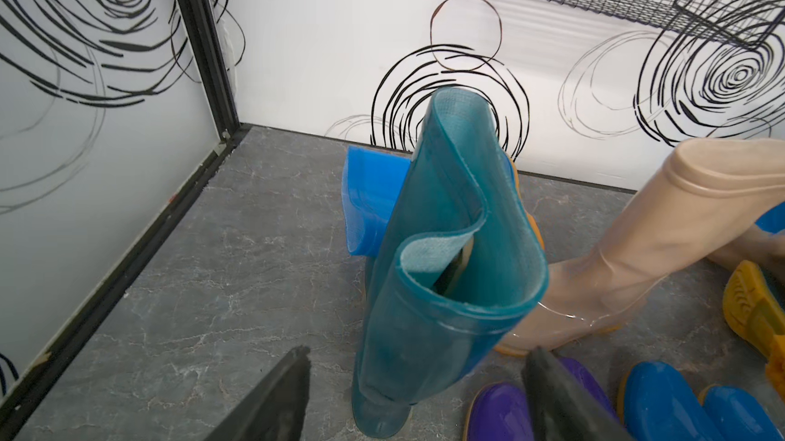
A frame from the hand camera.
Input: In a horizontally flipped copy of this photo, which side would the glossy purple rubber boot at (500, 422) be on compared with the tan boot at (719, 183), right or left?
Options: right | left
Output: right
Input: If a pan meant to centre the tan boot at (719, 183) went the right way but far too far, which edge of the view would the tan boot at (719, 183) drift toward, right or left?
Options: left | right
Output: left
